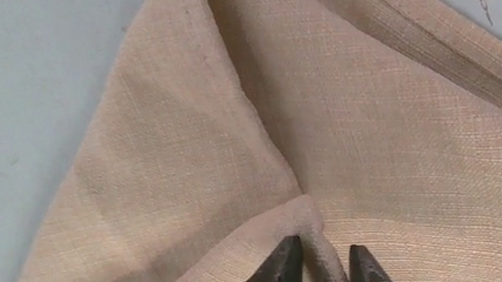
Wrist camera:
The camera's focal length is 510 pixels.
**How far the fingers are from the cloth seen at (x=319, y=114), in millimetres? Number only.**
41

